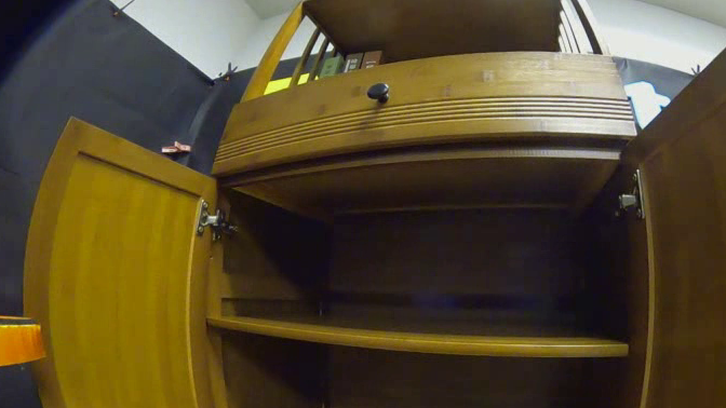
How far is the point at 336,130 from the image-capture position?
1.422 ft

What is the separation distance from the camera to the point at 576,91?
321 mm

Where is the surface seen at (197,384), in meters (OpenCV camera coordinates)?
(-0.262, 0.265, 0.398)

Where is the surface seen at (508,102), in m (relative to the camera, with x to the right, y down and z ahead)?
(0.151, -0.137, 0.350)

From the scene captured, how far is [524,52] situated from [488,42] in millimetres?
528

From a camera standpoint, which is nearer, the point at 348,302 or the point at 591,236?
the point at 591,236

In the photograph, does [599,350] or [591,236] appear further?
[591,236]

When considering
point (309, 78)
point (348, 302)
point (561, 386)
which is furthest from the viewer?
point (309, 78)

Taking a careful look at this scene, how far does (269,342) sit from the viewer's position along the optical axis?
22.33 inches

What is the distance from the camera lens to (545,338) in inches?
12.25

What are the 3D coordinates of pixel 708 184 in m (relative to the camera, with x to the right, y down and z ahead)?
(0.213, -0.032, 0.141)

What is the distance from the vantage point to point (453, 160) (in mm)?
376

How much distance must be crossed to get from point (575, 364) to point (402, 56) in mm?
994

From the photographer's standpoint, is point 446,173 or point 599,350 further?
point 446,173

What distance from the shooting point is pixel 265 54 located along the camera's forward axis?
66.6 centimetres

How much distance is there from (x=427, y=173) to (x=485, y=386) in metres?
0.48

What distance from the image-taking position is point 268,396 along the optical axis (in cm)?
52.6

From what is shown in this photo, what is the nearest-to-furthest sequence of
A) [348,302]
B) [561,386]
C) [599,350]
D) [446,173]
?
[599,350], [446,173], [561,386], [348,302]

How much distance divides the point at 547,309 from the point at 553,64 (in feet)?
1.59

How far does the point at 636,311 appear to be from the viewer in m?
0.23

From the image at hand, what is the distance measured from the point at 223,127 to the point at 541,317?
121.7 cm

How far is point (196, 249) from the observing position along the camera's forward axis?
1.496ft

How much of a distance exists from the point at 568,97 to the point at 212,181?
0.49 meters
